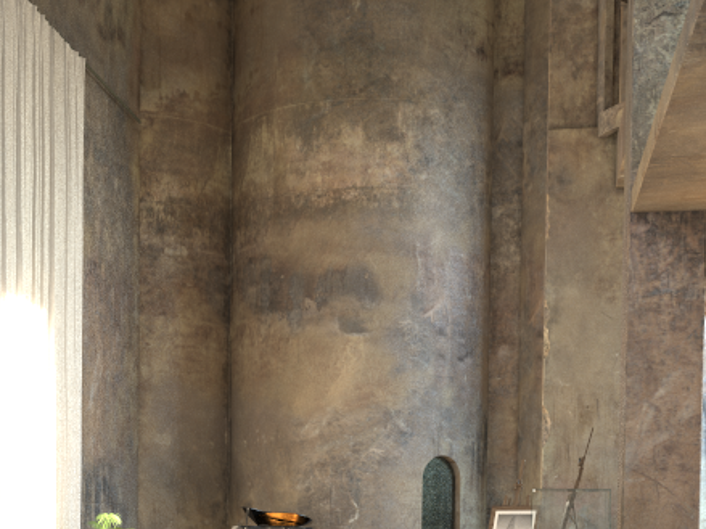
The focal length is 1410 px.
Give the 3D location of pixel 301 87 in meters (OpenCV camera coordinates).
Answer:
(-0.97, -3.12, 27.15)

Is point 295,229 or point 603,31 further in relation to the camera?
point 295,229

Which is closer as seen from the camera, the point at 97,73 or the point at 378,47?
the point at 97,73

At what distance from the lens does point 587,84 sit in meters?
19.8

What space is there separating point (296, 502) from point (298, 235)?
192 inches

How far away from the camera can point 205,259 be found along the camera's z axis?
91.2 feet

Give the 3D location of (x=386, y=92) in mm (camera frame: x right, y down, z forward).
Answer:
(566, -2979, 26876)

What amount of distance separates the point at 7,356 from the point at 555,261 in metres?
7.44

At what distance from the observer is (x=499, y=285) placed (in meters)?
27.9

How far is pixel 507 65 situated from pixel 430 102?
7.52 ft

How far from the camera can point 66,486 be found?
21.5 meters

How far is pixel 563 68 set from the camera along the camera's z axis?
19898 mm

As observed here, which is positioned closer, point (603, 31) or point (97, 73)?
point (603, 31)

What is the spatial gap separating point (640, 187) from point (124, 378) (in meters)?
15.7

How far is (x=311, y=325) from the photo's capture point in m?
26.2

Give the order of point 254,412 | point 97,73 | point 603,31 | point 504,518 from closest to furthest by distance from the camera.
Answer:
1. point 504,518
2. point 603,31
3. point 97,73
4. point 254,412

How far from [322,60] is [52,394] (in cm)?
902

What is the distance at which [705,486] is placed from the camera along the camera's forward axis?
24912 millimetres

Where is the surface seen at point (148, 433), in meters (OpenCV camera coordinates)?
(-3.83, 3.10, 26.52)

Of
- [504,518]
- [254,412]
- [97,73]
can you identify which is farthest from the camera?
[254,412]

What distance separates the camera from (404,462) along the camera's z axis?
25741mm

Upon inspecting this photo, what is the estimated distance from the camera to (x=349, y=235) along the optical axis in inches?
1039

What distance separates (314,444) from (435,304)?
11.0ft
